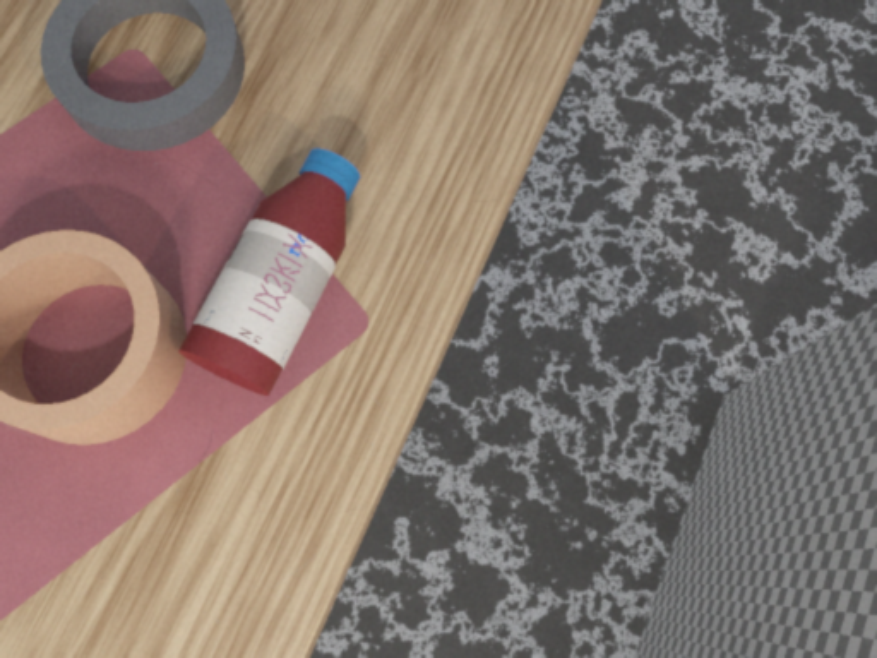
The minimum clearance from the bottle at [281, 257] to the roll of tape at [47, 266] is 0.5 cm.
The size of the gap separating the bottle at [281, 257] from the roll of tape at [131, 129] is 6.7 cm.
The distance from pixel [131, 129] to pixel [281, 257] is 12.7 cm.
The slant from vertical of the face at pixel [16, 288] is 0°.
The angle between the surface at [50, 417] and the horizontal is 0°.
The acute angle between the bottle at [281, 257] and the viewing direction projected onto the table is 23°.
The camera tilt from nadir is 16°.
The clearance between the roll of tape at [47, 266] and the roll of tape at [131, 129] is 7.0 cm.
